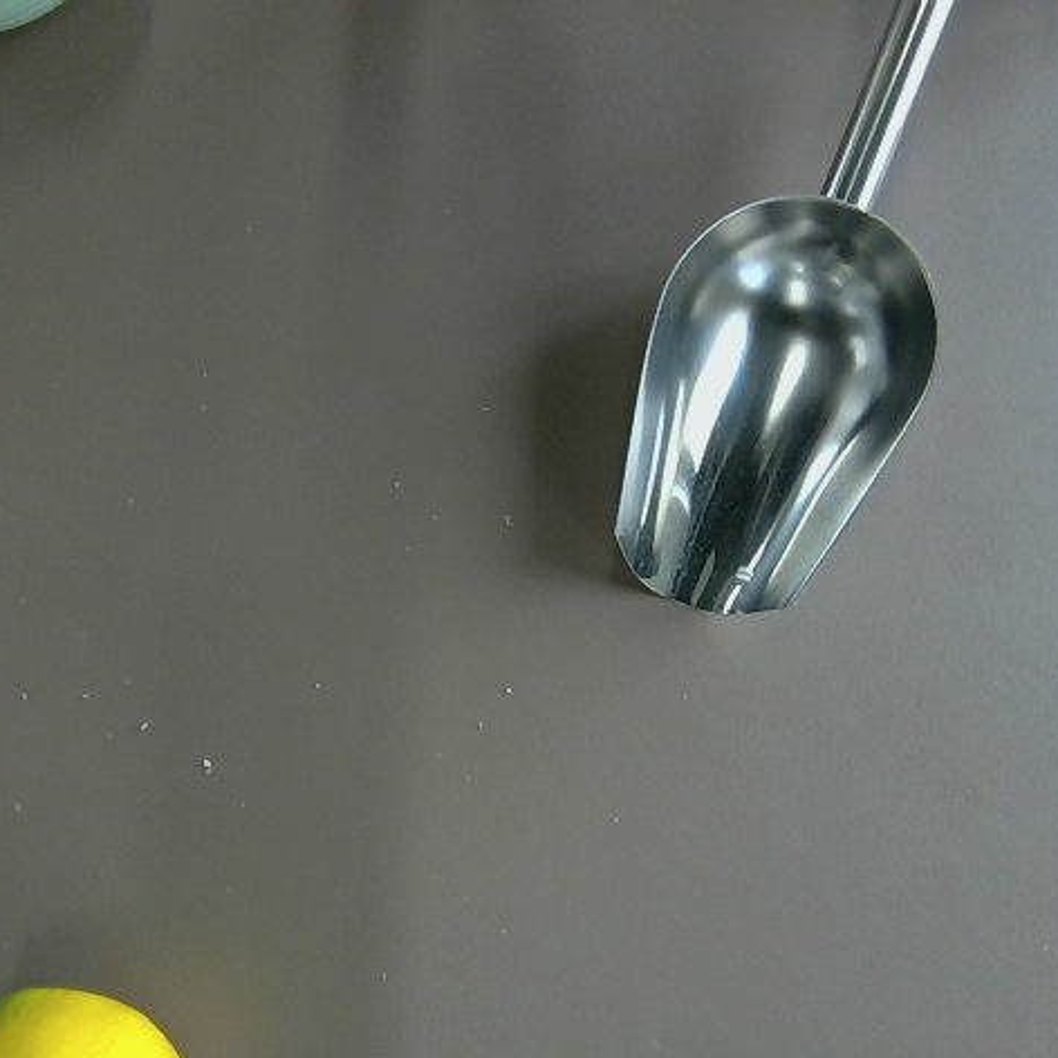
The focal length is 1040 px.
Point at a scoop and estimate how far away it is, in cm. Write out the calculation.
Position in the image: (796, 323)
Opposite edges: (674, 271), (936, 329)
Size in the image = √((936 - 674)² + (329 - 271)²) = 268 px
Real size ≈ 9.4 cm
Depth = focal length · real size / size in the image = 1040 · 9.4 / 268 = 36.5 cm
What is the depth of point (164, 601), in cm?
38.6
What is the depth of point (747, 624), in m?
0.392
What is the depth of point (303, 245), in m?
0.397
